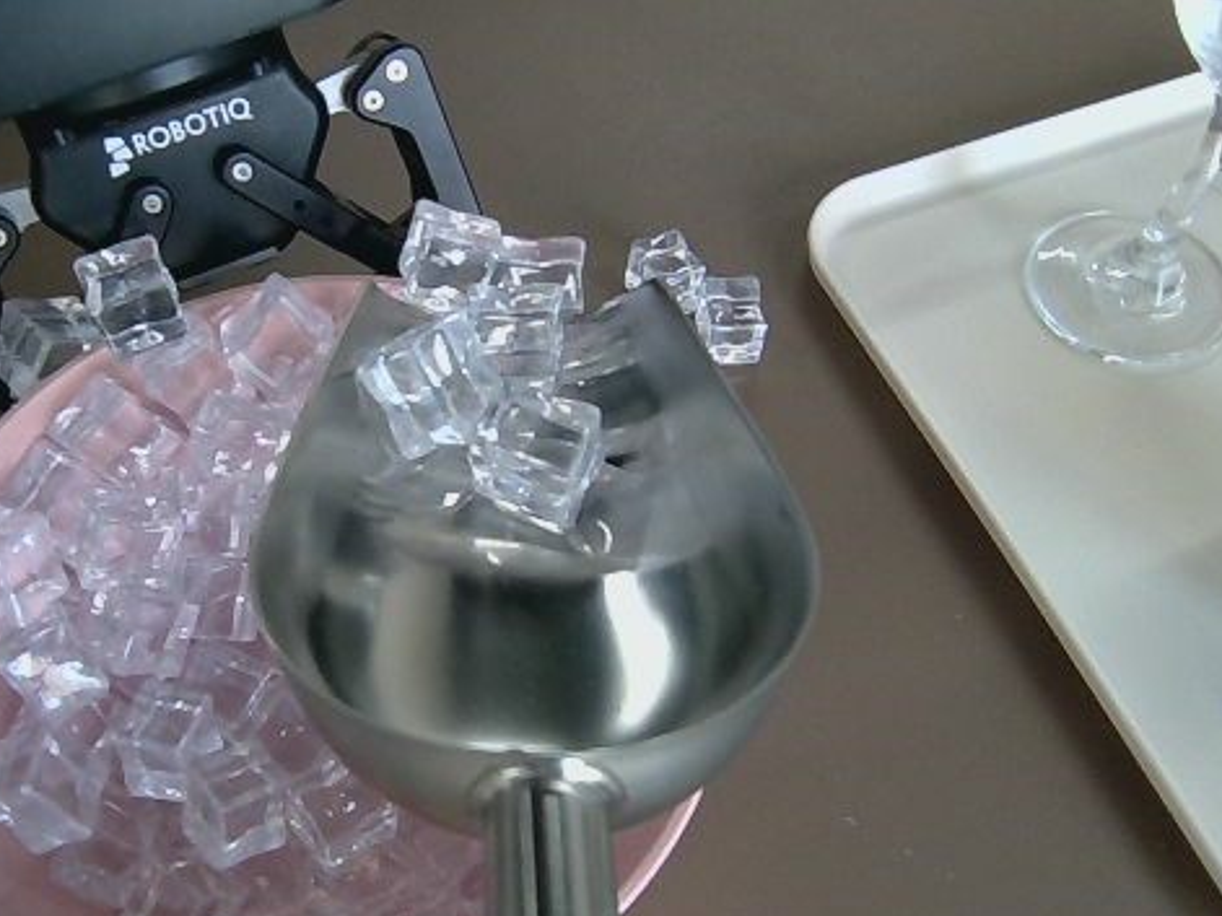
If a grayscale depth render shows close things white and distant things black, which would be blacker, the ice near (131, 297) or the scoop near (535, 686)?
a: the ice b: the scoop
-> a
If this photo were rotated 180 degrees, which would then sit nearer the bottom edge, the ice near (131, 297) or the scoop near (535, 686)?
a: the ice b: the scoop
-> a
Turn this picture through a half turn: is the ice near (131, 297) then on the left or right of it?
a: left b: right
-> b
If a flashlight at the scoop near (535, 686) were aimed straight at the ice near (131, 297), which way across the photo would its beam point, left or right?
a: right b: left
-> b
